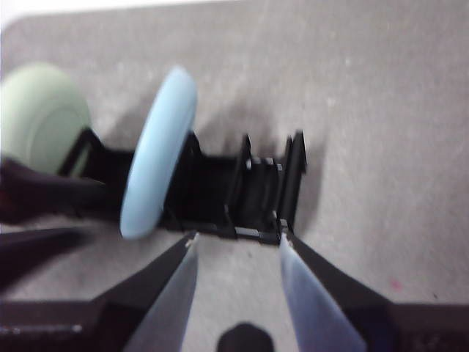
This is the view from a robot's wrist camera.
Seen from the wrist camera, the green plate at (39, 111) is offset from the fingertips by 24 cm left.
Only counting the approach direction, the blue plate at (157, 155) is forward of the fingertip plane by 16 cm.
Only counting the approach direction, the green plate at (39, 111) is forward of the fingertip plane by 29 cm.
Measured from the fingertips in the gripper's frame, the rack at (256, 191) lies 2 cm right, 10 cm down and 28 cm forward.
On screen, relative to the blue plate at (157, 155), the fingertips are lower.
